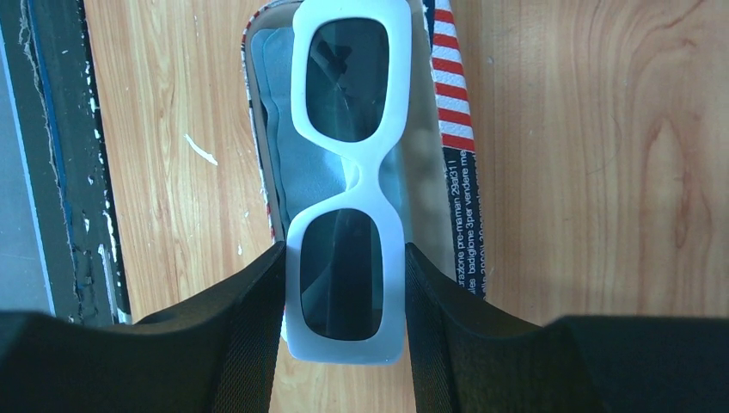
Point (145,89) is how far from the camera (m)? 0.263 m
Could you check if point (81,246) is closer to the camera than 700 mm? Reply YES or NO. YES
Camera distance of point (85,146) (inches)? 12.3 in
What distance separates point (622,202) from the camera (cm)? 14.5 cm
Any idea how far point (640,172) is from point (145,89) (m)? 0.297 m
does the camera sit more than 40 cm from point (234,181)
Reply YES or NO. NO
